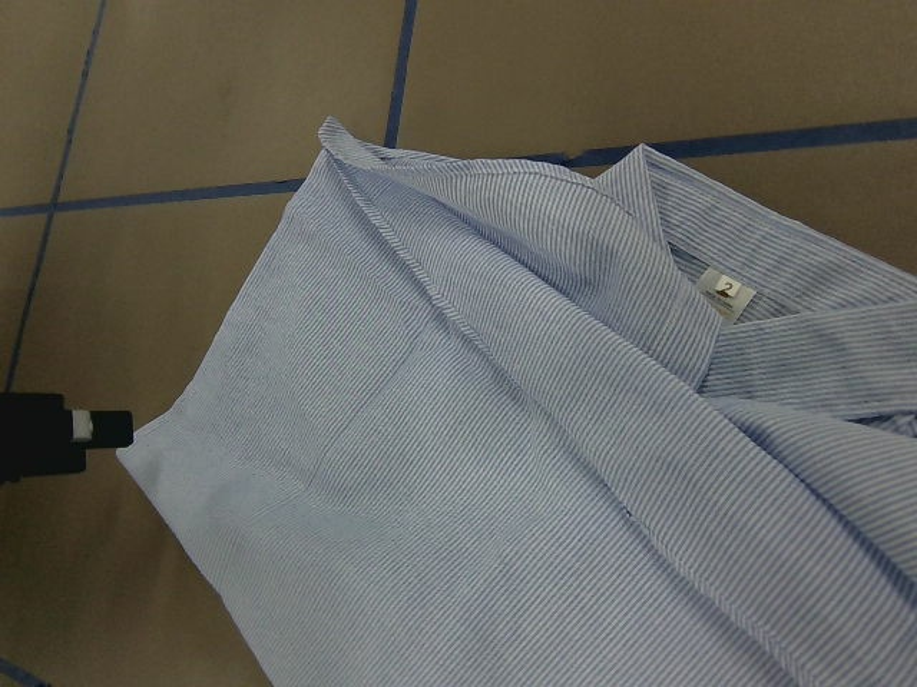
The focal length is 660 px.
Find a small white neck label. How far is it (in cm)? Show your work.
Pixel: (727, 294)
Endpoints: (700, 277), (744, 308)
Apparent size = sqrt((744 - 700)**2 + (308 - 277)**2) = 54 px
Physical size ~ 2.5 cm
Distance = focal length * physical size / apparent size = 660 * 2.5 / 54 = 30.6 cm
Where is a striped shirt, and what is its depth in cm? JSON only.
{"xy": [473, 447], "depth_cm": 35.4}
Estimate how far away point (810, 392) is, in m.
0.29
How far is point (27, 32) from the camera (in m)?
0.74
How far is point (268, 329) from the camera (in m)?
0.44
